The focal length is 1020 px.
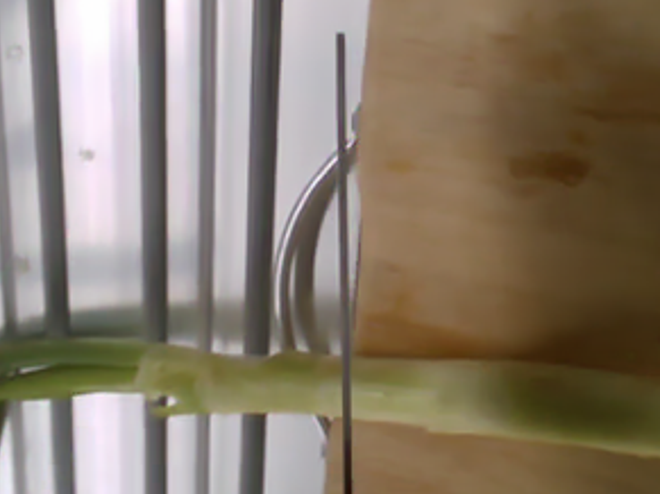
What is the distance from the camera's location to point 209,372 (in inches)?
13.64

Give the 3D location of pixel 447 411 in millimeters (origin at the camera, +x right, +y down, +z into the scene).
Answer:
(38, 52, 326)

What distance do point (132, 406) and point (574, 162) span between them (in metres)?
0.195

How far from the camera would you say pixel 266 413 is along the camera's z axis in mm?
379

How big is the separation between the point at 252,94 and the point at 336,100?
0.102 feet

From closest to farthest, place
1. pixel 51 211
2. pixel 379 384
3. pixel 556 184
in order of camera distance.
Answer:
pixel 556 184 → pixel 379 384 → pixel 51 211

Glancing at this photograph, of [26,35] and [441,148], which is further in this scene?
[26,35]

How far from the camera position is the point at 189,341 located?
37.7 centimetres

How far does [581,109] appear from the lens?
0.292 metres

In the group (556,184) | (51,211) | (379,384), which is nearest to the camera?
(556,184)

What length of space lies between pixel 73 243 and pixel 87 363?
0.145 ft

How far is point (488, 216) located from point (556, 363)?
5.3 centimetres

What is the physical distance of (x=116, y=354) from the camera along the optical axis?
37.3 centimetres

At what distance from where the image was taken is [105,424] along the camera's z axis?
400mm

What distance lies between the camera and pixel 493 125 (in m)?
0.300

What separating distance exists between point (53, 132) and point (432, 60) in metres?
0.142

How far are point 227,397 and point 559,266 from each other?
0.390 feet

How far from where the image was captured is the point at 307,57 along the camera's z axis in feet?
1.068

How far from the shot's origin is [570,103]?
29.2cm

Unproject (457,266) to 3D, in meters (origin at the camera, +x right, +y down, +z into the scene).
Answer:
(0.040, 0.006, 0.320)

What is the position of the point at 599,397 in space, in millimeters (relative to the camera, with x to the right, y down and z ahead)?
(83, 46, 313)

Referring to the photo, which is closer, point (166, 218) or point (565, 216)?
point (565, 216)

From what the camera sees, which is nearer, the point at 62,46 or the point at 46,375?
the point at 62,46
